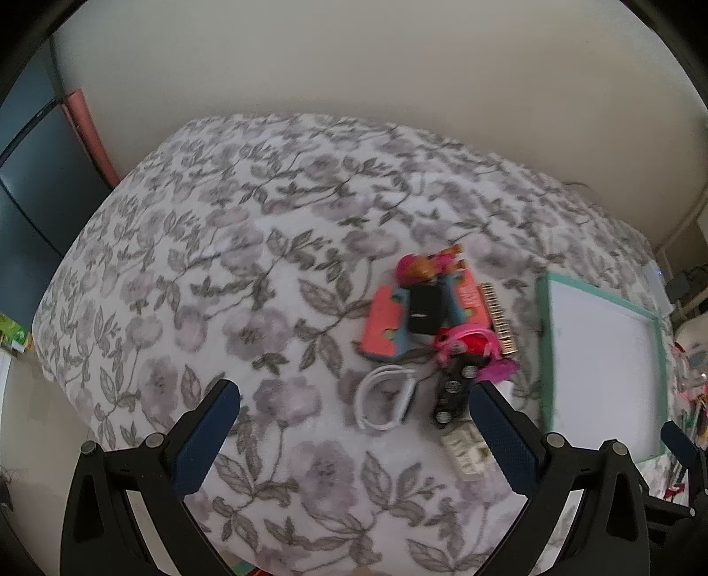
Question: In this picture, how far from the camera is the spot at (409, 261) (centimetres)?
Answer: 26.8 centimetres

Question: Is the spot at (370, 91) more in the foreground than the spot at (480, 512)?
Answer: no

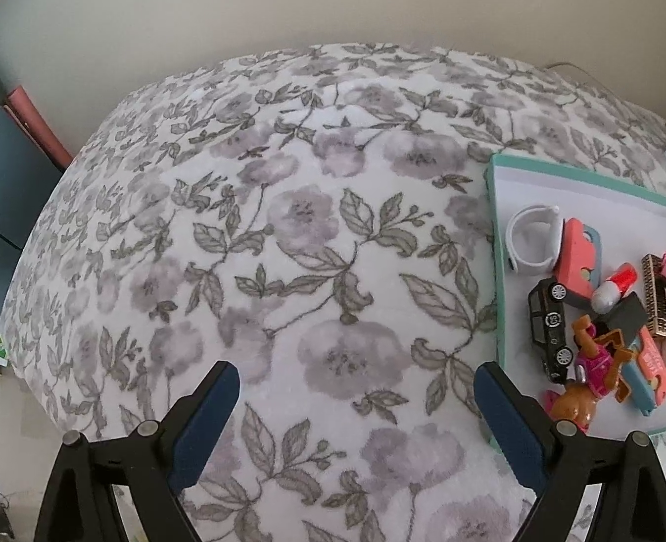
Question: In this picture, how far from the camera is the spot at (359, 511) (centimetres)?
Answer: 15.9 centimetres

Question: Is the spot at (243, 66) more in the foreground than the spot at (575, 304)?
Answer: no

